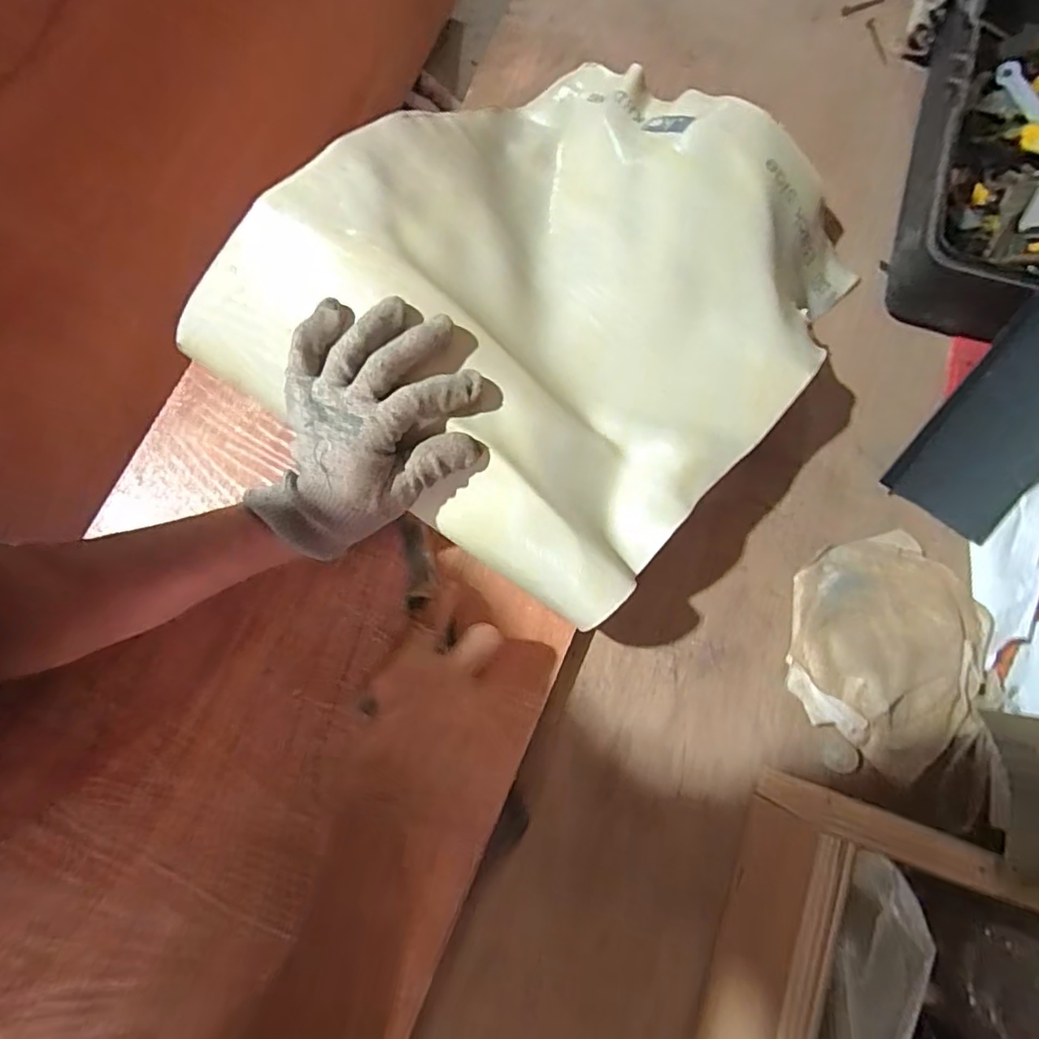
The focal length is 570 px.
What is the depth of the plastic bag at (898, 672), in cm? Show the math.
Endpoints: (897, 530), (897, 783)
Physical size ≈ 18.3 cm
Apparent size = 783 - 530 = 253 px
Distance from the camera = focal length · physical size / apparent size = 570 · 18.3 / 253 = 41.2 cm
